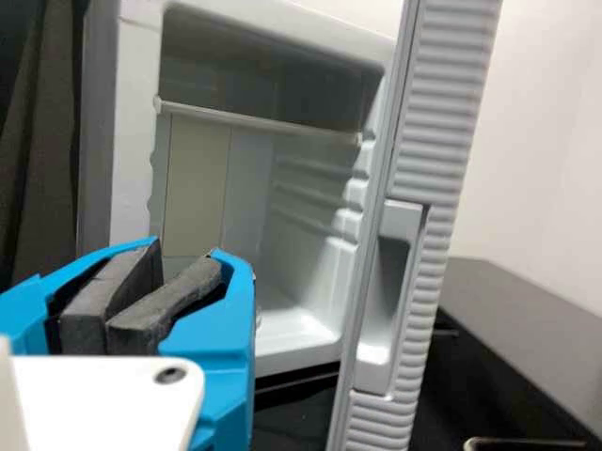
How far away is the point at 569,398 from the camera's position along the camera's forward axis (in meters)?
0.343

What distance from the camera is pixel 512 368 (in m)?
0.386

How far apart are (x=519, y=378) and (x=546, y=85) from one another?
70.3cm

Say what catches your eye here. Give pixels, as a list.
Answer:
- pale chamber (249, 169)
- door (441, 142)
- shelf (262, 122)

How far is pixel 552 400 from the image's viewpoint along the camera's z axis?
340 mm

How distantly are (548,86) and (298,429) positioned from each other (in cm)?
81.2

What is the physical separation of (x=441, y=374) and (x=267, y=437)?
0.263 m

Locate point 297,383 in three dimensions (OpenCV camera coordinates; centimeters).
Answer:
(0.0, 19.1, 50.2)

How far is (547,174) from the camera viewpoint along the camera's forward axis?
2.918 feet

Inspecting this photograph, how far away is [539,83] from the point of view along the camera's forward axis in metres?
0.852

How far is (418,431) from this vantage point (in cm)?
45.4

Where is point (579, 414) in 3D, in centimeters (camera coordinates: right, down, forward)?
(21.4, 14.6, 32.0)

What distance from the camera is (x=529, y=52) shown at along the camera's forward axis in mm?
841

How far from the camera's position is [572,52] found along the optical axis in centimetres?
85.2
